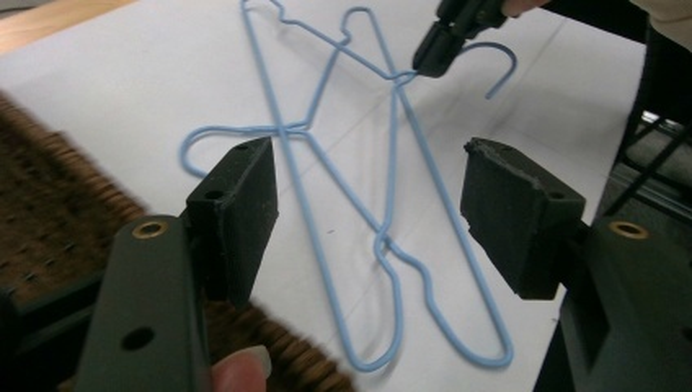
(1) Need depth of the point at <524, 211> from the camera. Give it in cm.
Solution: 8.3 cm
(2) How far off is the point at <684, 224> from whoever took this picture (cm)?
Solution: 102.7 cm
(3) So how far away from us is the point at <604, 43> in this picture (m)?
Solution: 0.422 m
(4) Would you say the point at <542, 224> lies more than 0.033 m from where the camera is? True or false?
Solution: True
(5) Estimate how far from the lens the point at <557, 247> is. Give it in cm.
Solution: 8.0 cm
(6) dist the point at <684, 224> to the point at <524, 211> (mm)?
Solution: 1344 mm
